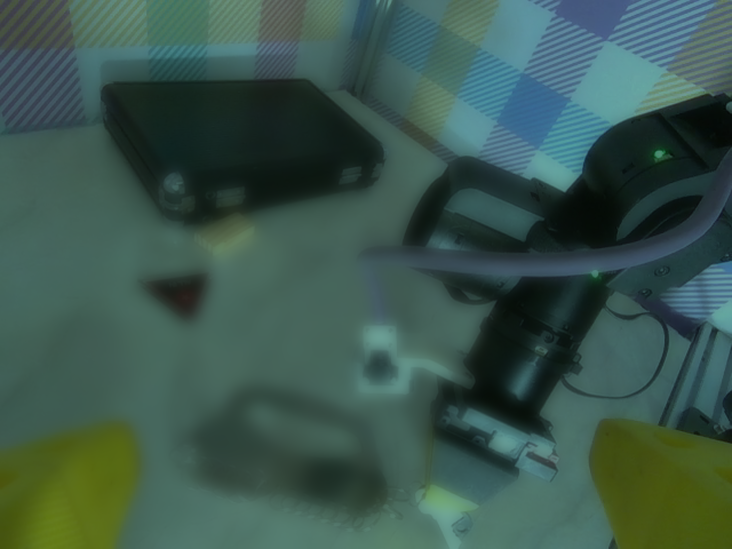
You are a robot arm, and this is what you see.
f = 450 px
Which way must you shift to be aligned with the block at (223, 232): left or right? Left.
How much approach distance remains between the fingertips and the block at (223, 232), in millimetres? 379mm.
